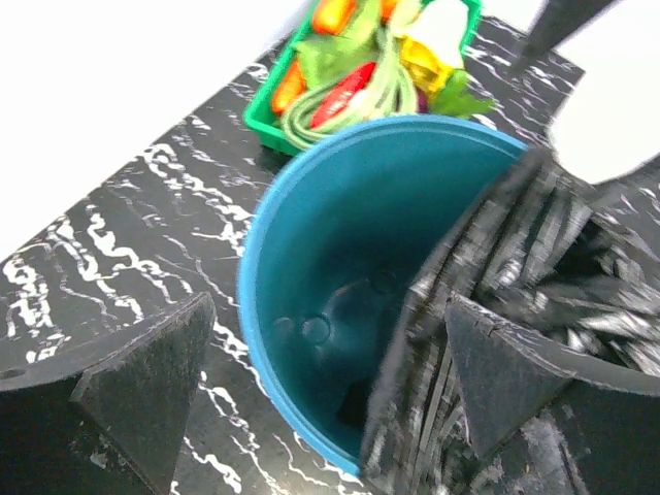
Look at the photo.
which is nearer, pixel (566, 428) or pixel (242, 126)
I'd say pixel (566, 428).
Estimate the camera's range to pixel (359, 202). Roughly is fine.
Somewhere near 38 centimetres.
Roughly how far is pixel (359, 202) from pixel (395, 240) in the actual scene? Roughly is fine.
Just about 11 centimetres.
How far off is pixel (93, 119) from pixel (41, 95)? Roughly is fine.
Just about 7 centimetres.
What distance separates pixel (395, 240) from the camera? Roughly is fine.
Its depth is about 47 centimetres.
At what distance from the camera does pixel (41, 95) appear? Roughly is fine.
Close to 43 centimetres.
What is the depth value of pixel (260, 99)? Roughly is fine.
I'd say 55 centimetres.
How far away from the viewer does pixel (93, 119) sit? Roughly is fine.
The depth is 50 centimetres.
